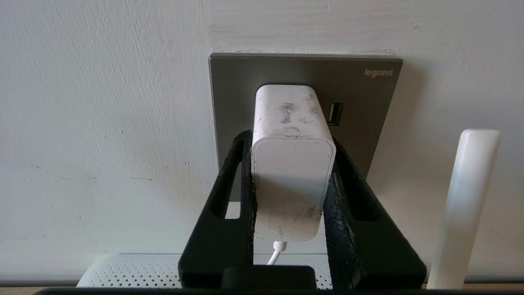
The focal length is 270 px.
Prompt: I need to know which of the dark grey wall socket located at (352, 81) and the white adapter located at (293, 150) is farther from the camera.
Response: the dark grey wall socket

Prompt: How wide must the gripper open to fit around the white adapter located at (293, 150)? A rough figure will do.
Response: 3cm

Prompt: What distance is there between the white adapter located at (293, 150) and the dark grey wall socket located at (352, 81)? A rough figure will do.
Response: 6cm

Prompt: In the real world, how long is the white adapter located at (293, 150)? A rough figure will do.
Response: 7cm

